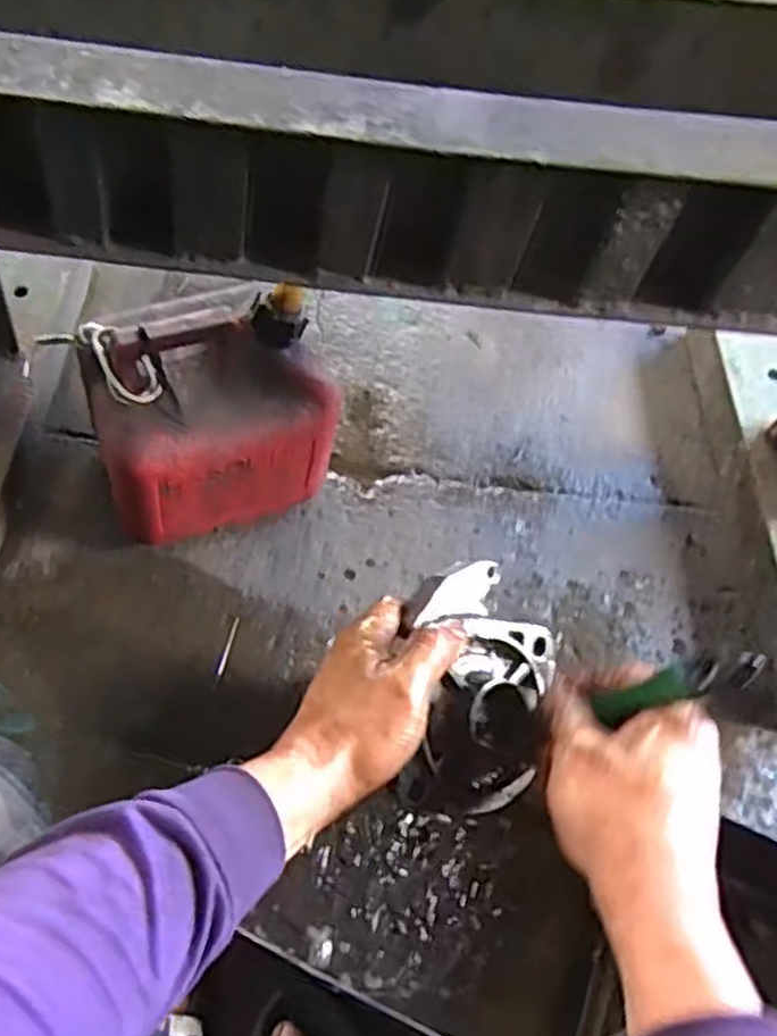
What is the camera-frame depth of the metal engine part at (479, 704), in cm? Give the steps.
Edge pixels: (481, 560), (477, 817)
Real size parallel to the image plane: about 15.5 cm
Size in the image = sqrt((481 - 477)^2 + (817 - 560)^2) = 257 px
Focal length: about 820 px
Depth = focal length * real size / size in the image = 820 * 15.5 / 257 = 49.5 cm
